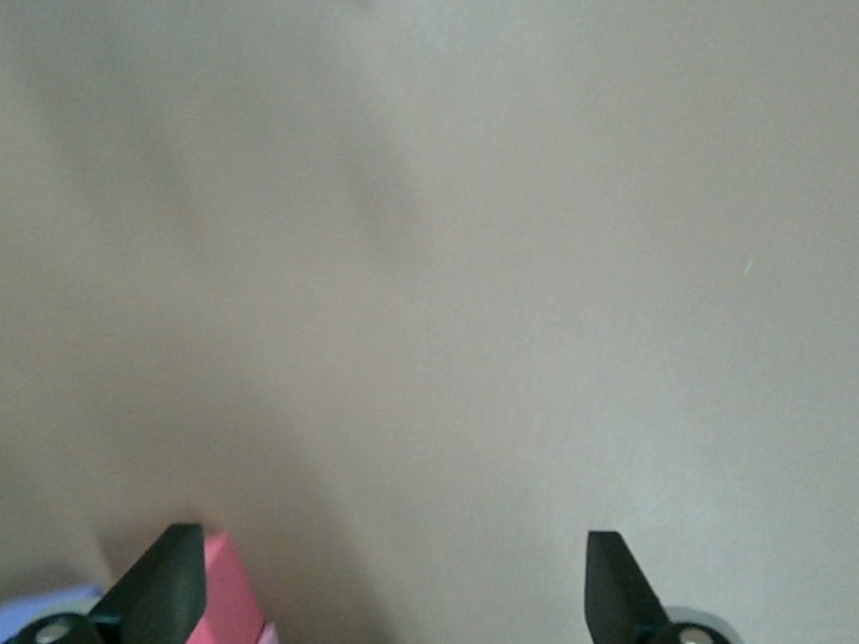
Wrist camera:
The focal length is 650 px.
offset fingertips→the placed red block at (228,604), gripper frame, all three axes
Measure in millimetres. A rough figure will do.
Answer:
left 102, down 107 and forward 172
